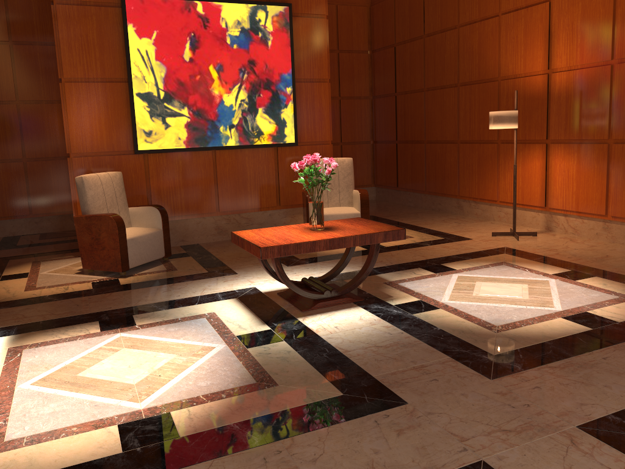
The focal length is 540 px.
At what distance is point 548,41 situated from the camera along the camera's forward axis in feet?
20.3

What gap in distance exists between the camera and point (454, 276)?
4.68 meters

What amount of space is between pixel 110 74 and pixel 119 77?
9cm

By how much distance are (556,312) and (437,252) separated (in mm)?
1987

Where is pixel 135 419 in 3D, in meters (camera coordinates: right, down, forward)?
(-0.82, 0.96, 2.51)

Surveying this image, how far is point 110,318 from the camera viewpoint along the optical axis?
13.0ft

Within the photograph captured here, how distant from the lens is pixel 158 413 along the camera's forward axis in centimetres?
256

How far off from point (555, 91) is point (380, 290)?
3.50 m

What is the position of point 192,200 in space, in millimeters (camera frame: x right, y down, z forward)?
(-1440, -147, 6493)

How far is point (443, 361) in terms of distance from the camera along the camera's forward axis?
3.00m

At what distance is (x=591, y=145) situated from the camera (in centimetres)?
582

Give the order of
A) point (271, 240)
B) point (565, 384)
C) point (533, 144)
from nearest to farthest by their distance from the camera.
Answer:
point (565, 384) < point (271, 240) < point (533, 144)

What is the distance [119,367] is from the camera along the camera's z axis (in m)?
3.09

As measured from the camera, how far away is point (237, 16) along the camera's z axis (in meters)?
6.39

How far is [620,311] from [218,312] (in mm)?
2803

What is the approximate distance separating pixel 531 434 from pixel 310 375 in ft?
3.69

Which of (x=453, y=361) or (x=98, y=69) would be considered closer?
(x=453, y=361)

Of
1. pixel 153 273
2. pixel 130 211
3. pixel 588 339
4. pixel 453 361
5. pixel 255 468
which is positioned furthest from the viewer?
pixel 130 211

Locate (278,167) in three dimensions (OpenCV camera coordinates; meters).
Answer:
(-0.43, -0.58, 6.90)

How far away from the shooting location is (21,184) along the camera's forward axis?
7653mm

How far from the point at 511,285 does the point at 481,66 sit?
3865mm

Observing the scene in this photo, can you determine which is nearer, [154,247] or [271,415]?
[271,415]

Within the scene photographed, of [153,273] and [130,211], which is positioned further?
[130,211]
